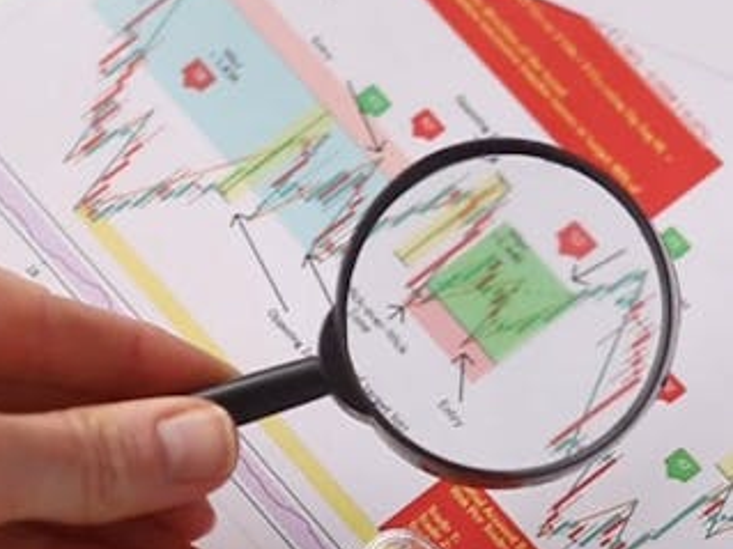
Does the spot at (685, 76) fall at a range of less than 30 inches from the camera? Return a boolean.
true

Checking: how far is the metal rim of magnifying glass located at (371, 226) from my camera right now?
23.8 inches

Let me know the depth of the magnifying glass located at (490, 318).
24.2 inches

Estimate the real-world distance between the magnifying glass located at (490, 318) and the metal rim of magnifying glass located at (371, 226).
1.3 inches

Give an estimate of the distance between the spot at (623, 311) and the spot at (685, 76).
2.3 inches

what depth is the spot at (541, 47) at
24.7 inches

